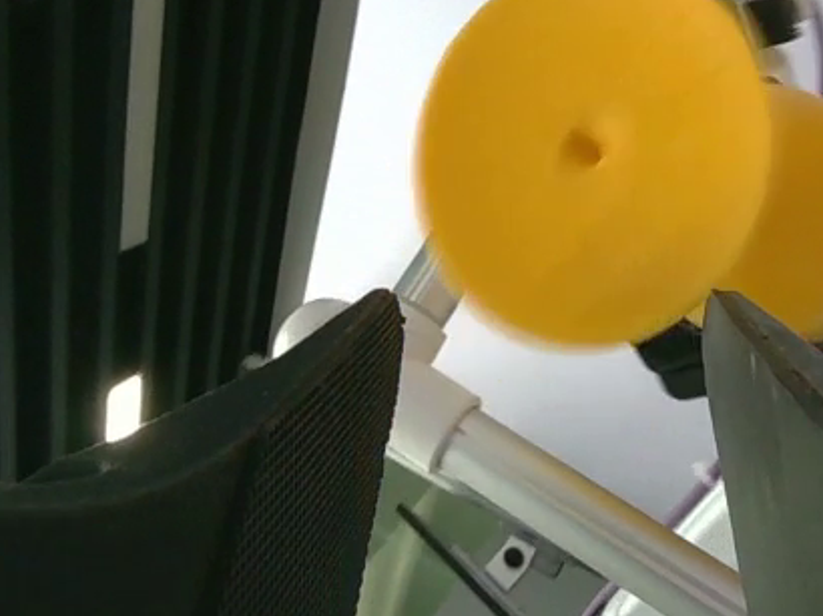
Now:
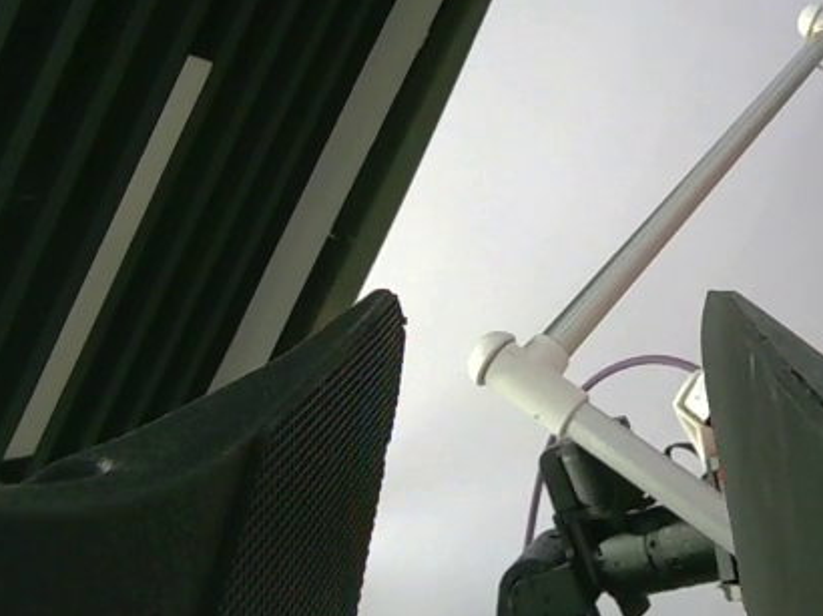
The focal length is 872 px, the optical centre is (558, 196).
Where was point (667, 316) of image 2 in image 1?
hidden
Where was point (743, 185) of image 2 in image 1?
out of view
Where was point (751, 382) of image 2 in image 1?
on the gripper
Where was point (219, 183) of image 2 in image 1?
out of view
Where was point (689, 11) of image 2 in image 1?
out of view
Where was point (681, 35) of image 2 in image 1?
out of view
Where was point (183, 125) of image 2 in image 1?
out of view
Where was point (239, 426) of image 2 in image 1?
on the gripper
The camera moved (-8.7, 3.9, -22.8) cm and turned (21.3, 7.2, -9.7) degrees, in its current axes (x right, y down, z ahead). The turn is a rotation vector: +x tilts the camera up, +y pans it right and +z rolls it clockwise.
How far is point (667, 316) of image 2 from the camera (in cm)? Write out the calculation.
Same point in image 1: hidden, so can't triangulate
Depth by eye ≈ 94.6 cm
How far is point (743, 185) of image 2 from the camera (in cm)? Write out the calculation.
Same point in image 1: out of view, so can't triangulate
Depth by eye ≈ 92.6 cm
